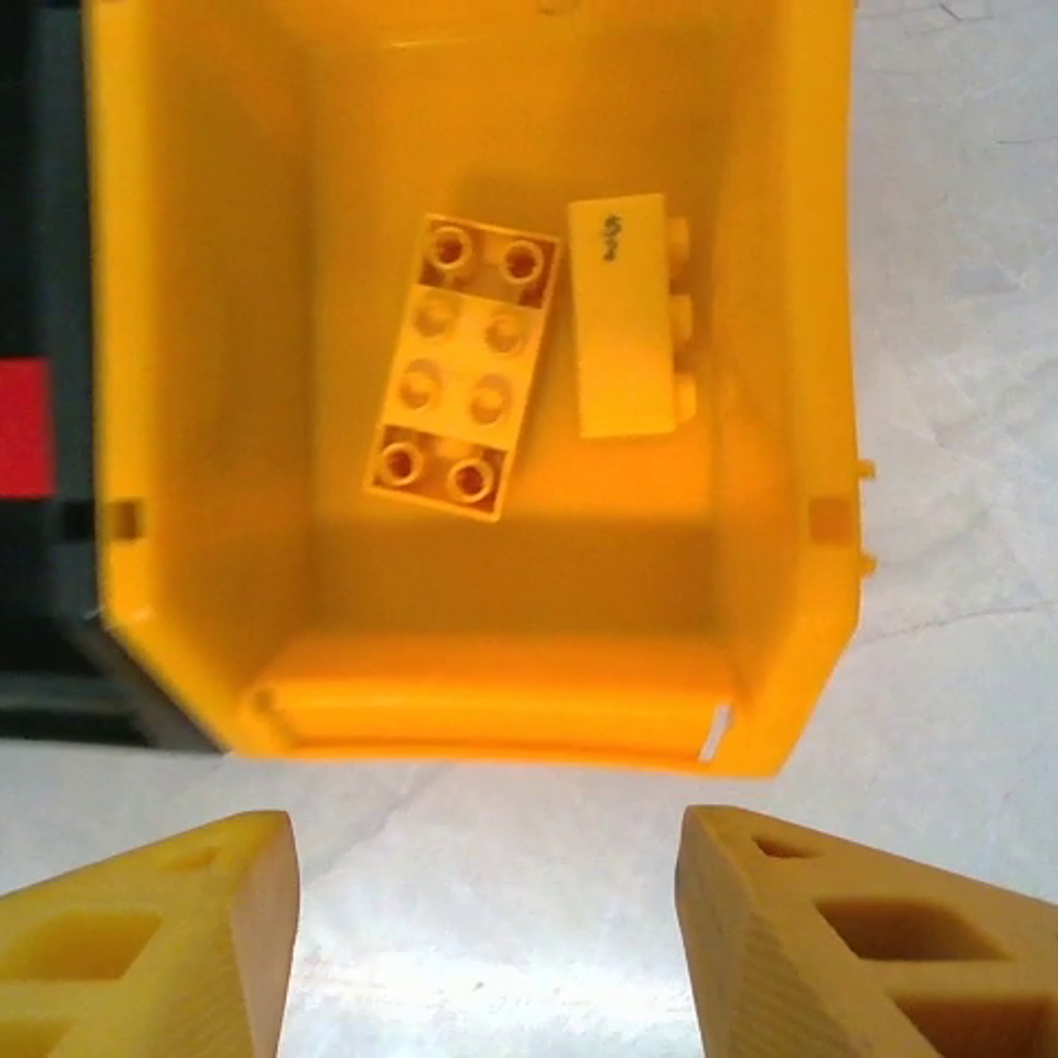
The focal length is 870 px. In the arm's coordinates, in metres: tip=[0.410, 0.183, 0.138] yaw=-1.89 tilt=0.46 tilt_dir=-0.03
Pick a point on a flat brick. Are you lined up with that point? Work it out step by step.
Flat brick: pixel (463, 362)
Where the gripper would land: (537, 702)
Gap right in the picture ≈ -0.017 m
Gap up in the picture ≈ 0.070 m
Picture right, in the arm's axes = (cos(yaw), sin(yaw)) = (cos(-1.89), sin(-1.89)) = (-0.314, -0.949)
Picture up, in the arm's axes = (-sin(yaw), cos(yaw)) = (0.949, -0.314)
Move = gap right · picture right + gap up · picture up = -0.017 · (-0.314, -0.949) + 0.070 · (0.949, -0.314) = (0.072, -0.006) m
Target = tip + move = (0.410, 0.183) + (0.072, -0.006) = (0.482, 0.177) m
Length of the move = √(0.072² + (-0.006)²) = 0.072 m
Lined up (within 0.02 m)? 0.072 ≥ 0.02, so no
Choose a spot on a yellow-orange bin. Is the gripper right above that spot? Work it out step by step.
Yellow-orange bin: pixel (195, 331)
Where the gripper would land: (537, 702)
Gap right in the picture ≈ -0.061 m
Gap up in the picture ≈ 0.072 m
Picture right, in the arm's axes = (cos(yaw), sin(yaw)) = (cos(-1.89), sin(-1.89)) = (-0.314, -0.949)
Picture up, in the arm's axes = (-sin(yaw), cos(yaw)) = (0.949, -0.314)
Move = gap right · picture right + gap up · picture up = -0.061 · (-0.314, -0.949) + 0.072 · (0.949, -0.314) = (0.087, 0.035) m
Target = tip + move = (0.410, 0.183) + (0.087, 0.035) = (0.497, 0.218) m
Length of the move = √(0.087² + 0.035²) = 0.094 m
Lined up (within 0.02 m)? 0.094 ≥ 0.02, so no
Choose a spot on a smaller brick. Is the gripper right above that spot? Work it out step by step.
Smaller brick: pixel (624, 316)
Where the gripper would land: (537, 702)
Gap right in the picture ≈ 0.018 m
Gap up in the picture ≈ 0.076 m
Picture right, in the arm's axes = (cos(yaw), sin(yaw)) = (cos(-1.89), sin(-1.89)) = (-0.314, -0.949)
Picture up, in the arm's axes = (-sin(yaw), cos(yaw)) = (0.949, -0.314)
Move = gap right · picture right + gap up · picture up = 0.018 · (-0.314, -0.949) + 0.076 · (0.949, -0.314) = (0.066, -0.041) m
Target = tip + move = (0.410, 0.183) + (0.066, -0.041) = (0.476, 0.142) m
Length of the move = √(0.066² + (-0.041)²) = 0.078 m
Lined up (within 0.02 m)? 0.078 ≥ 0.02, so no
